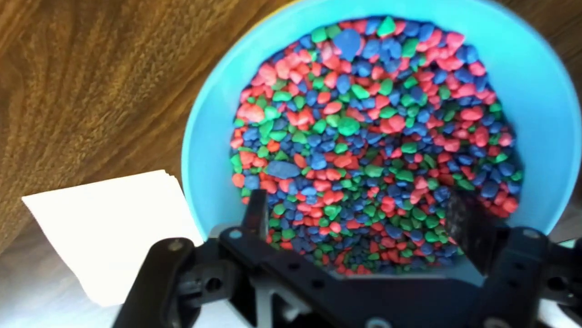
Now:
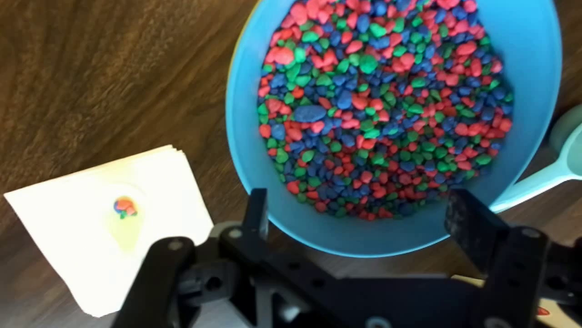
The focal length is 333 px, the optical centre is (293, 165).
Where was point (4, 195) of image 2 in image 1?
[22, 198]
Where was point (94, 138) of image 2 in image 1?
[94, 158]
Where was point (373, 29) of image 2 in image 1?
[354, 90]
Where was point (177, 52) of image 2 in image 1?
[167, 85]
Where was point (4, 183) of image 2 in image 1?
[22, 188]
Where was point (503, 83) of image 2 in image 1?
[512, 158]
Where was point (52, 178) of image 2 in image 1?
[61, 188]
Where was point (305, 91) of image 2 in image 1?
[281, 145]
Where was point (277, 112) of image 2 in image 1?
[251, 164]
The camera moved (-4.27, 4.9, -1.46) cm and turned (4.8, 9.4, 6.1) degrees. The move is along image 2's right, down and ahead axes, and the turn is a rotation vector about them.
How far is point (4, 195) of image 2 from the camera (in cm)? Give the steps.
In image 1: (22, 198)
Lens distortion: small
With the camera's turn undone = (22, 198) rotated by (-4.8, -9.4, -6.1) degrees = (-82, 272)
Shift in x = -82 - 4 = -86 px
Pixels from centre = -82 - 293 = -375 px
Depth = (focal length × move right - pixels from centre × move ahead) / shift = (333 × (-4.27) - (-375) × (-1.46)) / (-86) = (-1421.91 - 547.5) / (-86) = -1969.41 / (-86) = 22.9 cm
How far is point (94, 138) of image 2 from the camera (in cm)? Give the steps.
In image 1: (94, 158)
Lens distortion: small
With the camera's turn undone = (94, 158) rotated by (-4.8, -9.4, -6.1) degrees = (12, 214)
Shift in x = 12 - 94 = -82 px
Pixels from centre = 12 - 293 = -281 px
Depth = (focal length × move right - pixels from centre × move ahead) / shift = (333 × (-4.27) - (-281) × (-1.46)) / (-82) = (-1421.91 - 410.26) / (-82) = -1832.17 / (-82) = 22.3 cm
